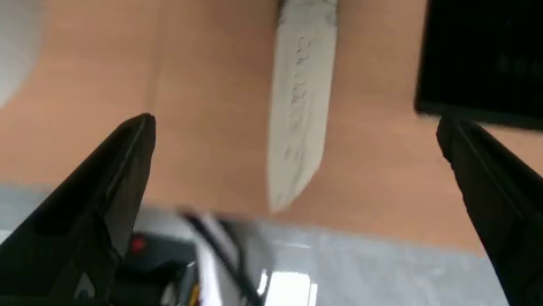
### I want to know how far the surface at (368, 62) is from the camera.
28.0 cm

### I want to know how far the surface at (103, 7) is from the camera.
28.4 cm

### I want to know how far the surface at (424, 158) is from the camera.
27.8 cm

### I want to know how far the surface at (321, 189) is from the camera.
27.9 cm

